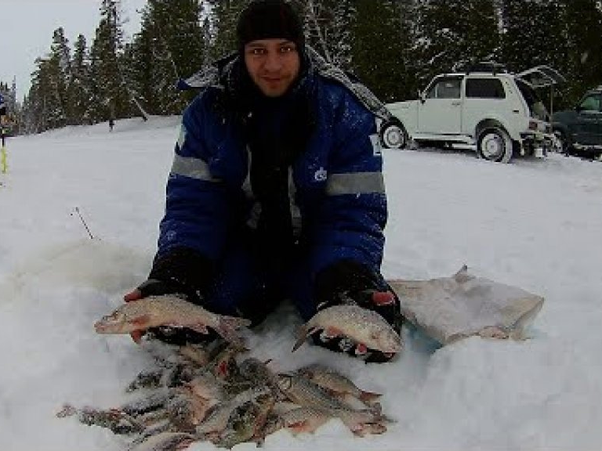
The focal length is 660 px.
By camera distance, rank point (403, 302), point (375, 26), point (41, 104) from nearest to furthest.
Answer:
point (403, 302), point (375, 26), point (41, 104)

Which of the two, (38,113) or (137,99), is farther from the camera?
(38,113)

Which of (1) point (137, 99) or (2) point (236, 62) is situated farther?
(1) point (137, 99)

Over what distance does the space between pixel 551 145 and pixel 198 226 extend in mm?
12613

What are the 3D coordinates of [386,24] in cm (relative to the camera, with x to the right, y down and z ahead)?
(364, -853, 2827)

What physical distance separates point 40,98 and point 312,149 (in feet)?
243

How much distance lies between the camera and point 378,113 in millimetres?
3584

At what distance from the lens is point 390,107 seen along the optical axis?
1576 centimetres

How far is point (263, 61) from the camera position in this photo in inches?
125

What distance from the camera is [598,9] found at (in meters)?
28.8

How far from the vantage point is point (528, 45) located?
29.3 metres

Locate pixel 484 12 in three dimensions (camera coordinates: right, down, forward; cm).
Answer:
(778, -905, 2836)

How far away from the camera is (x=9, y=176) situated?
9.69 meters

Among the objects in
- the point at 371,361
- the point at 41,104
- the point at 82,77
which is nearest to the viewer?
the point at 371,361

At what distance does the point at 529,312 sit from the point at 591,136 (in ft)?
47.6

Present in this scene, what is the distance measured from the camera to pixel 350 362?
9.59 feet

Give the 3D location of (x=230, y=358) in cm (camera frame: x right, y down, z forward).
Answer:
(-31, 59, 293)

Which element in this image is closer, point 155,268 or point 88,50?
point 155,268

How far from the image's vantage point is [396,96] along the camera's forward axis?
2883 cm

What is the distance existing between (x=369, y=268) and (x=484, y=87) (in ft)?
39.1

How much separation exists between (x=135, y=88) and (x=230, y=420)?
4241 centimetres

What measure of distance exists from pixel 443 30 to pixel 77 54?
3785cm

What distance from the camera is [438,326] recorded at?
3.08m
